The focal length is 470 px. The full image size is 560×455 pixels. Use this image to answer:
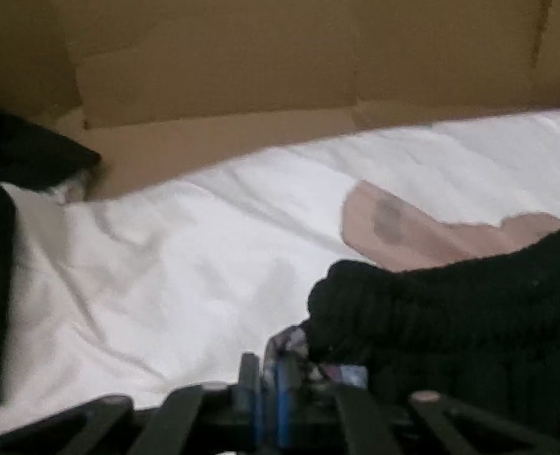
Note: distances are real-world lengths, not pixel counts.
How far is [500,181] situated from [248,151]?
0.236 m

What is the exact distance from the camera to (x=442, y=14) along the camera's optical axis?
1.374 feet

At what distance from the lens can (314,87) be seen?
479 millimetres

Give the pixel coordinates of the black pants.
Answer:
(504, 316)

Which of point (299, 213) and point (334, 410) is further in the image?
point (299, 213)

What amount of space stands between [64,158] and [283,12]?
25.1cm

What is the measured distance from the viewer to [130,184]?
0.423 meters

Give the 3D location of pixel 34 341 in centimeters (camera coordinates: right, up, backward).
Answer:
(-14.9, -6.8, -25.2)

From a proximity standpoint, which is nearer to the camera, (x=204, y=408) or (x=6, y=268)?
(x=204, y=408)

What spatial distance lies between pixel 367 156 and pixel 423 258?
13.4 cm

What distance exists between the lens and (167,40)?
1.450 ft

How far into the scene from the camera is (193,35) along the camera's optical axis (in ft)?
1.448

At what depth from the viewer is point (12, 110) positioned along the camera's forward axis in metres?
0.464

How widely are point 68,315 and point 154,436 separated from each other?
0.722 ft

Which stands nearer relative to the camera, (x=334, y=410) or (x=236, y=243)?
(x=334, y=410)

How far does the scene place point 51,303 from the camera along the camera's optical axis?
0.883ft

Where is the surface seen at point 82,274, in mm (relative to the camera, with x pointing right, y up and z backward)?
(-134, -31, -299)

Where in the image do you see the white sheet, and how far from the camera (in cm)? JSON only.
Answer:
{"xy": [175, 278], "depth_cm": 30.3}

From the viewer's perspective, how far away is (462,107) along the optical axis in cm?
48.5
